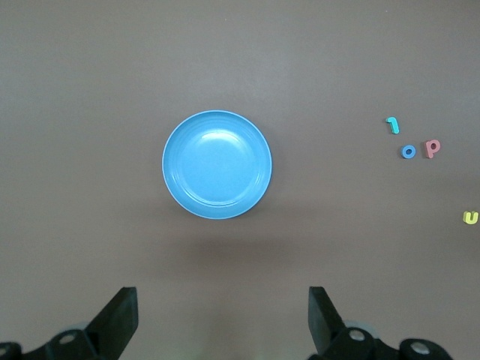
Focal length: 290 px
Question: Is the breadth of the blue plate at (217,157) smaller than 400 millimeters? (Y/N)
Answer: Y

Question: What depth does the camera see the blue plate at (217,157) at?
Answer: ~540 millimeters

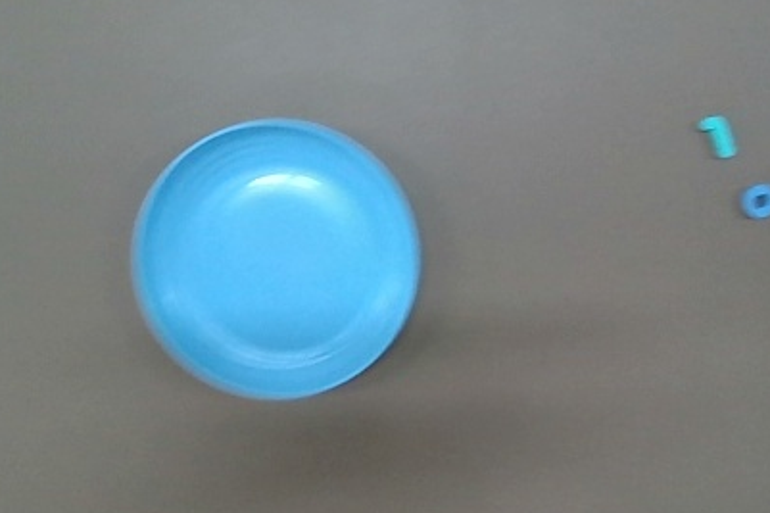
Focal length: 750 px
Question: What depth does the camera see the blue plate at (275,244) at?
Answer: ~540 millimeters

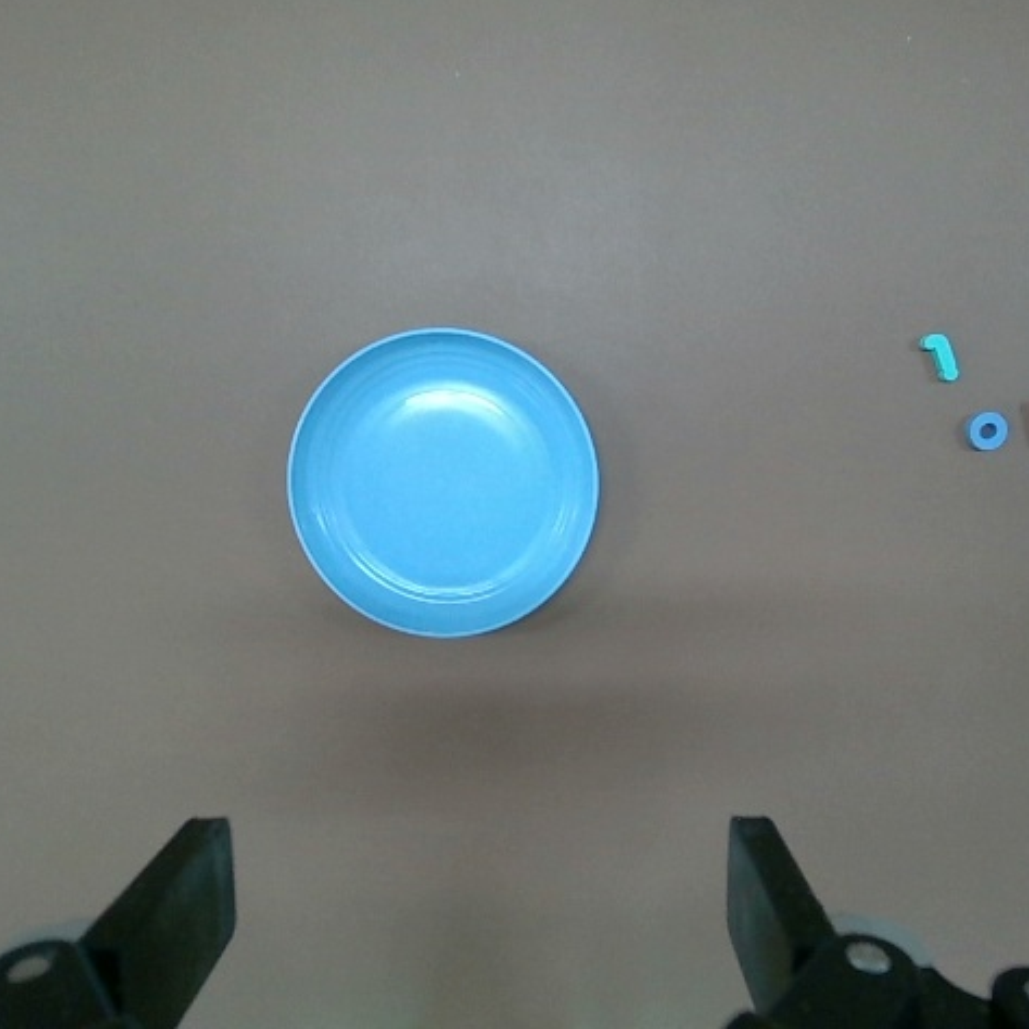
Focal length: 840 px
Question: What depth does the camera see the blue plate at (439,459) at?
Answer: ~551 millimeters

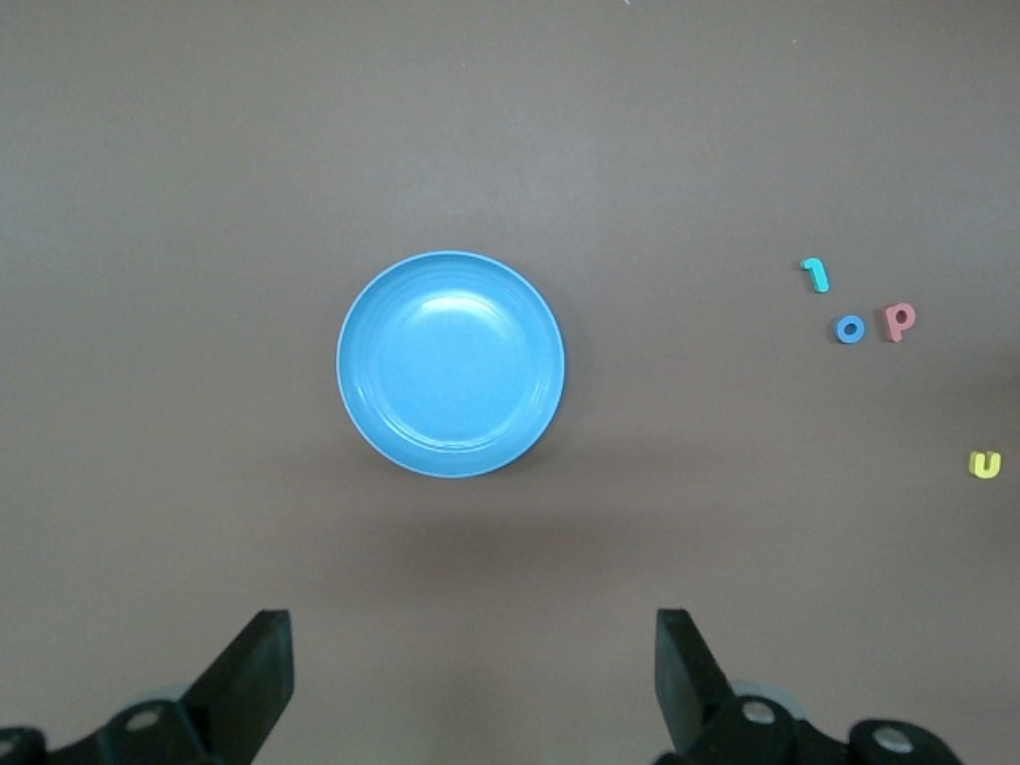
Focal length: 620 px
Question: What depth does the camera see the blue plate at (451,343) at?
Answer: ~551 millimeters

